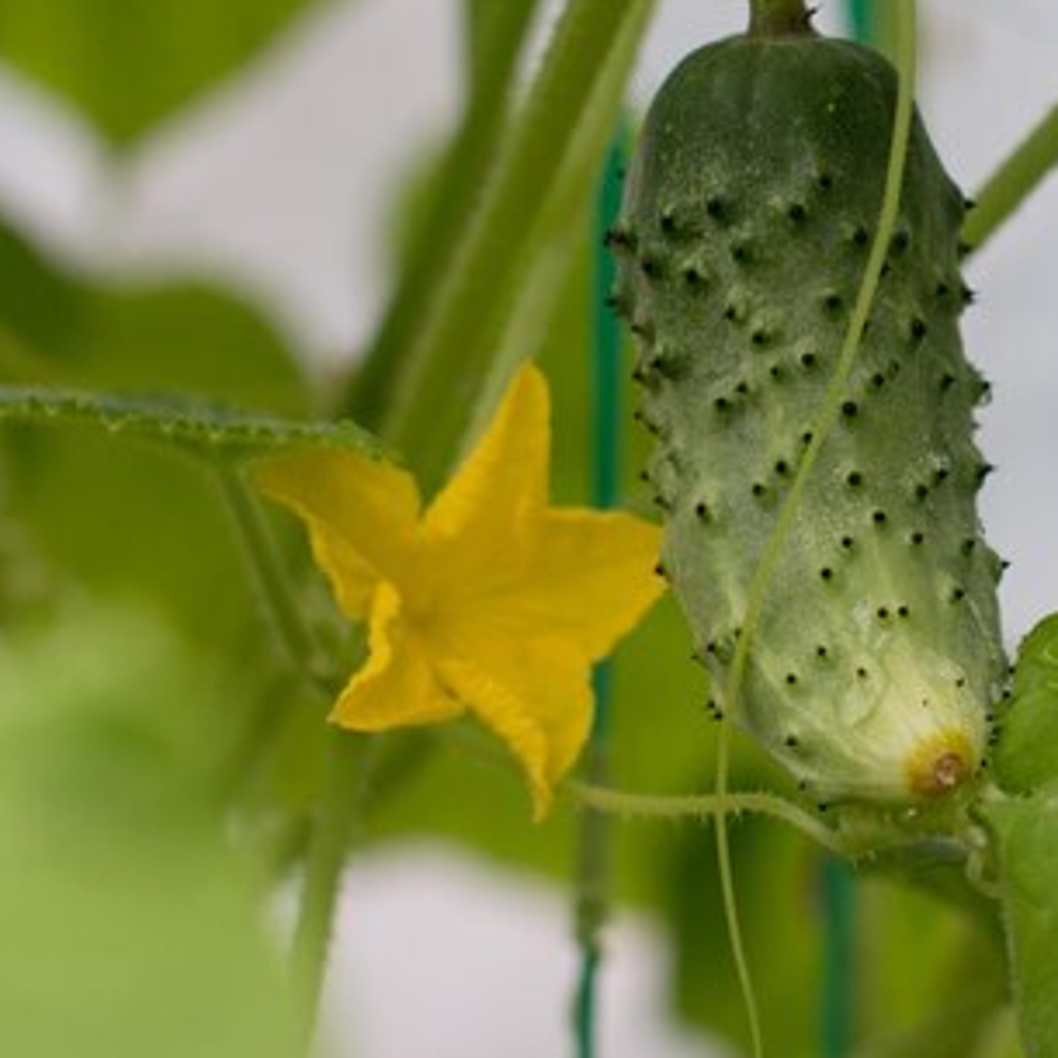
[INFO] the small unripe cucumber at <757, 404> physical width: 35 mm
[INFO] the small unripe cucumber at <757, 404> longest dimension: 84 mm
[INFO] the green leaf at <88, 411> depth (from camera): 474 mm
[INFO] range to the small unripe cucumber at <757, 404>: 493 mm
